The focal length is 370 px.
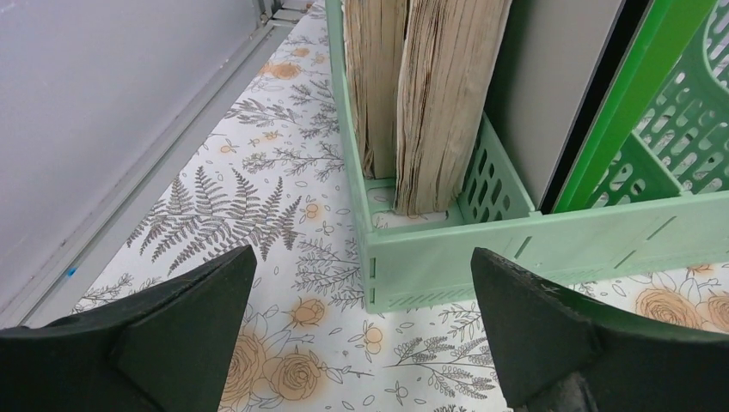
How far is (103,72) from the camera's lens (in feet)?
1.05

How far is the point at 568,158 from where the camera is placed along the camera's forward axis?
0.15 meters

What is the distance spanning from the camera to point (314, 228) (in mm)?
277

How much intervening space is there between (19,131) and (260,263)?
0.20m

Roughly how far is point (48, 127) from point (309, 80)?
225mm

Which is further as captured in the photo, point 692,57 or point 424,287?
point 692,57

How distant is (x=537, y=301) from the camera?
0.09 m

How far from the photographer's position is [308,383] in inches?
8.45

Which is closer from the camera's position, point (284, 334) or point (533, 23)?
point (533, 23)

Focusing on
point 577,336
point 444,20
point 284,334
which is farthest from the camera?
point 284,334

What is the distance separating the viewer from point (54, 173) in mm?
299

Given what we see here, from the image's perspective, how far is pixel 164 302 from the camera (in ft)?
0.29

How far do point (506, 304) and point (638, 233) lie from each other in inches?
5.32

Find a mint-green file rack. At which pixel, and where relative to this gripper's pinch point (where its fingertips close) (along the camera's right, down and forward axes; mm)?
(533, 240), offset (87, -3, 38)

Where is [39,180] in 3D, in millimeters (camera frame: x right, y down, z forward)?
(-258, -23, 289)

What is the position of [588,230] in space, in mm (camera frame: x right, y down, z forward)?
(113, 10, 186)

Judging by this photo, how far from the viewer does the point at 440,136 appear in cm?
21.4

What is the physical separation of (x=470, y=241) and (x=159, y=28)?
14.68 inches
